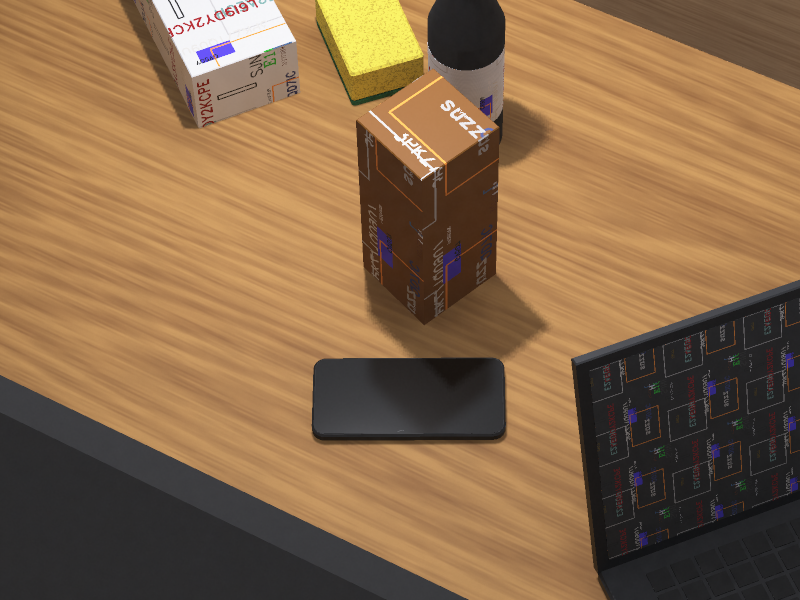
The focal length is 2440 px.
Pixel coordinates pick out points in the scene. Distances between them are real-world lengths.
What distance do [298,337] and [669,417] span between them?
334 millimetres

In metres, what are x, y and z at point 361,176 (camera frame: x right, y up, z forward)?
(-0.029, 0.092, 1.814)

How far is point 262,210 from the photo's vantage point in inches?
76.69

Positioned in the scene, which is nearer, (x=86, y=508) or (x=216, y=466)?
(x=86, y=508)

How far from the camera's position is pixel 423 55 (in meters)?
2.036

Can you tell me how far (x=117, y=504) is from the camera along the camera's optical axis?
4.395ft

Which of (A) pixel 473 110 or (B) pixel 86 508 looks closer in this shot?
(B) pixel 86 508

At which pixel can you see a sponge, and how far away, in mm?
[370, 46], 1989 mm

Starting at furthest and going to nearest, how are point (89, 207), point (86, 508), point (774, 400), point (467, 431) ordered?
1. point (89, 207)
2. point (467, 431)
3. point (774, 400)
4. point (86, 508)

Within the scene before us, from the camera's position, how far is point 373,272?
1.904 m

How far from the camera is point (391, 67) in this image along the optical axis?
78.02 inches

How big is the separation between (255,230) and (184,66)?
145 mm

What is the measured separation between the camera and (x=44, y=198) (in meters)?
1.959

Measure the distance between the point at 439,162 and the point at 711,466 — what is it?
0.947 ft

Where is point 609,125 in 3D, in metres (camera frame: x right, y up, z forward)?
(0.171, 0.142, 1.990)

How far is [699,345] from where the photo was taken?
1.650 metres

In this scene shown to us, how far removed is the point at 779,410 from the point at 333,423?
335mm

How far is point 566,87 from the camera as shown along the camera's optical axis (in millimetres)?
2014
